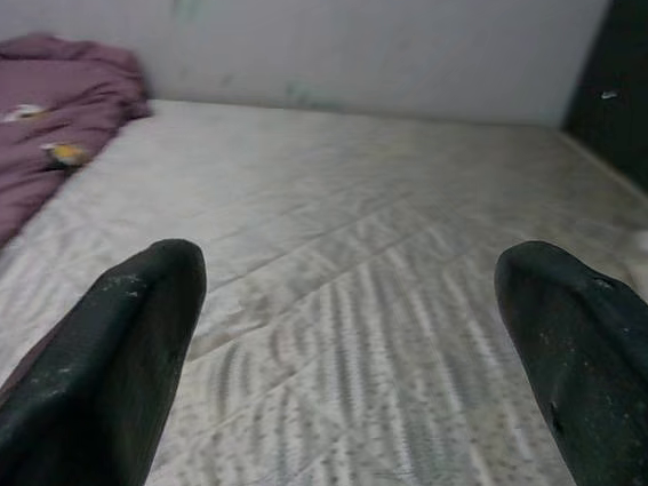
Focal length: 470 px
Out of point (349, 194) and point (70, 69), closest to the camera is point (349, 194).
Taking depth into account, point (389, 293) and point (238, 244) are 263 millimeters apart.
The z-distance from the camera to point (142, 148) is 1040 millimeters.
